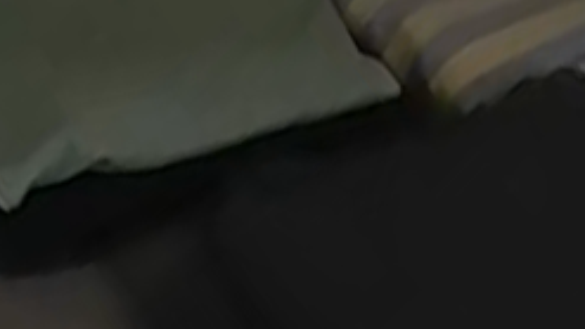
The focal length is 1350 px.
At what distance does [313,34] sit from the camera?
80.5 centimetres

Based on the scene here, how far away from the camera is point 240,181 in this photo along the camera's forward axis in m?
0.711

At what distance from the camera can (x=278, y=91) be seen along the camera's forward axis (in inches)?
30.56

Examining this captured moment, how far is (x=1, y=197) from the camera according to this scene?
72.4 centimetres

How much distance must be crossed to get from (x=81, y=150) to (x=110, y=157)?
0.057 ft

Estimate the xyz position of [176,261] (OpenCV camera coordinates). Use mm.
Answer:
(-61, 51, 702)

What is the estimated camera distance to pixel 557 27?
824 mm

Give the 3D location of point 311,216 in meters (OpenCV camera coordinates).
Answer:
(0.010, 0.028, 0.720)

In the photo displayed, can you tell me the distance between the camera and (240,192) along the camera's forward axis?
2.305 feet

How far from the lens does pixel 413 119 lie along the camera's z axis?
0.780m

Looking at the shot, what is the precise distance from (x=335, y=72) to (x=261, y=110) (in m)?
0.052

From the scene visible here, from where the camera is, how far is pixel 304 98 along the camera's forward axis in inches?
30.55

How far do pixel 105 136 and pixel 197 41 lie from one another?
0.336 ft

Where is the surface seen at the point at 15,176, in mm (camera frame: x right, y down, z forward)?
(-149, 6, 723)

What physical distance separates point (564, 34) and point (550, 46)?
1.4 centimetres

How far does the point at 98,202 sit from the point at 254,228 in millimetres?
91

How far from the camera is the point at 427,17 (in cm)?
88.2

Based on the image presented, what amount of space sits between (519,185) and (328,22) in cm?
15.8
